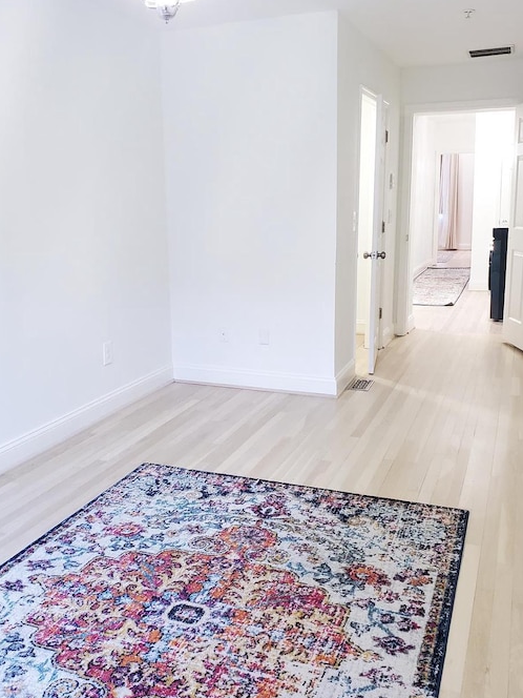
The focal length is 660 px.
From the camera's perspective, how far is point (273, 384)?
15.6 ft

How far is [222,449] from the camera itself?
3.69 meters

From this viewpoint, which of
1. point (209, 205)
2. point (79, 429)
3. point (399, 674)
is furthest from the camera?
point (209, 205)

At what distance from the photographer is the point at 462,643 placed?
6.90 feet

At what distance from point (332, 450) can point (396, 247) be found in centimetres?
328

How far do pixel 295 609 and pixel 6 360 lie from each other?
197 cm

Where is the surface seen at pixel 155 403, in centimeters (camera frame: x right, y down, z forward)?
(-73, 37, 451)

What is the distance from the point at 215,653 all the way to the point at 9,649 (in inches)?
25.4

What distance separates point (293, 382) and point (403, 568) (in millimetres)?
2291

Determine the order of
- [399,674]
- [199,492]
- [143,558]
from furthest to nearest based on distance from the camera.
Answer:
[199,492], [143,558], [399,674]

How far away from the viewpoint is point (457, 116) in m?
11.3

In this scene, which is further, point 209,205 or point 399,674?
point 209,205

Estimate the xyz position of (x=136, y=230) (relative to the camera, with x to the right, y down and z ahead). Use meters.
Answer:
(-0.85, -0.80, 4.42)

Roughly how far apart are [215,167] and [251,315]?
1.08 m

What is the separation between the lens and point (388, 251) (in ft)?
20.3

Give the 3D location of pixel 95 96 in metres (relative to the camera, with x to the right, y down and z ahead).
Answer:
(-0.99, -1.51, 3.85)

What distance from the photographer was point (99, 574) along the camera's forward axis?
2.46 metres

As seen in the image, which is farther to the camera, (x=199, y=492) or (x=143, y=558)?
(x=199, y=492)

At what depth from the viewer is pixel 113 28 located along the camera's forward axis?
397 centimetres

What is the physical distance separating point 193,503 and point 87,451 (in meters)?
0.91

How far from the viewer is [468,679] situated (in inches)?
76.9

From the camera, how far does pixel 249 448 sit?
3.71m

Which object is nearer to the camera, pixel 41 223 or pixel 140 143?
pixel 41 223
